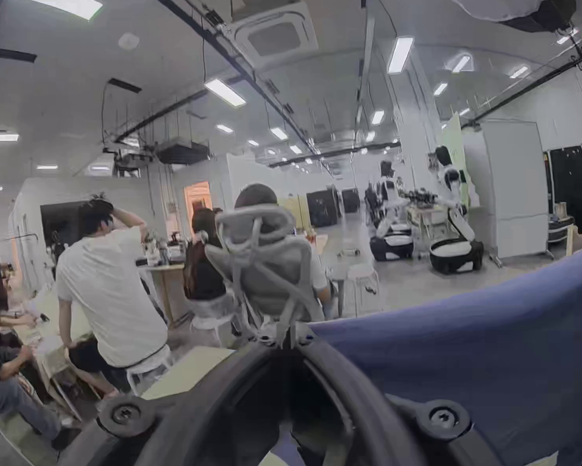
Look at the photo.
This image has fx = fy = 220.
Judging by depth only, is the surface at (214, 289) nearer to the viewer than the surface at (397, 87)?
Yes
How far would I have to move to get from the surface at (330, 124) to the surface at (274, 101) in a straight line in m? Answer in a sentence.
The surface at (274, 101) lies at a distance from the surface at (330, 124) of about 2.77 m.
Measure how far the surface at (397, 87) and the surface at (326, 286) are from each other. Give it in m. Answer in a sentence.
The vector from the surface at (397, 87) to the surface at (326, 286) has a length of 5.79 m.
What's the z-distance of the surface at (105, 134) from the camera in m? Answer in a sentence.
The z-distance from the camera to the surface at (105, 134) is 4.60 m.
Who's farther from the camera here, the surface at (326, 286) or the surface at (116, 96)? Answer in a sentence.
For the surface at (326, 286) versus the surface at (116, 96), the deeper object is the surface at (116, 96).
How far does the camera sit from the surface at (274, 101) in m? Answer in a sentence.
In camera coordinates, the surface at (274, 101) has a depth of 5.18 m.
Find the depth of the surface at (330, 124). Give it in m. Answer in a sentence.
Measured from the camera, the surface at (330, 124) is 7.22 m away.
